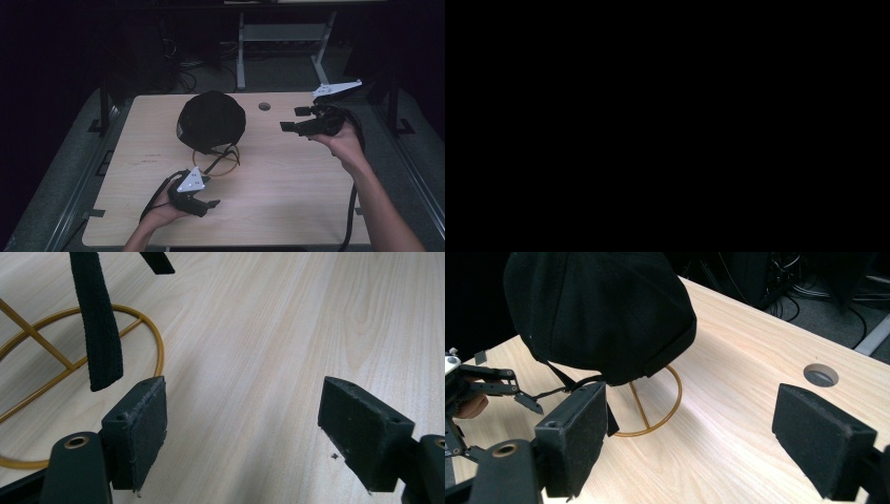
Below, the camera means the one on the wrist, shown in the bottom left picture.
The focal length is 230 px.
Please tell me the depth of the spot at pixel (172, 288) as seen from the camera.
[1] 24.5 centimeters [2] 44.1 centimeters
[1]
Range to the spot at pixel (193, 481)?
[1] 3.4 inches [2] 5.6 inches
[2]
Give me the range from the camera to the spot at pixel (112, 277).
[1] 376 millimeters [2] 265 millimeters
[2]
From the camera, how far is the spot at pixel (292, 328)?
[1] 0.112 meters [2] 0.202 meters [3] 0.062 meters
[2]
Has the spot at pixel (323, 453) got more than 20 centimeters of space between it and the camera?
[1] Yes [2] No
[2]
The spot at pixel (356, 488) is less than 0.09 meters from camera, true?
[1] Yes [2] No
[2]
